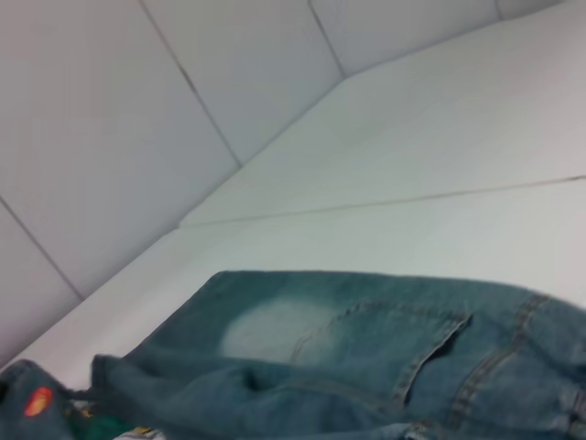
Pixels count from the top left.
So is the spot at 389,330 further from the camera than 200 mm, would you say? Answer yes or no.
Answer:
Yes.
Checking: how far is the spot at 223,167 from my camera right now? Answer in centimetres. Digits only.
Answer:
107.6
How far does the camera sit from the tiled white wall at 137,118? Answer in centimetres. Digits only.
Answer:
96.3
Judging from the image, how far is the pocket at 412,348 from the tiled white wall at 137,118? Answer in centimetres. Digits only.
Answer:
72.6
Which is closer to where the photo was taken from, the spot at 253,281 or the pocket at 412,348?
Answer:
pocket at 412,348
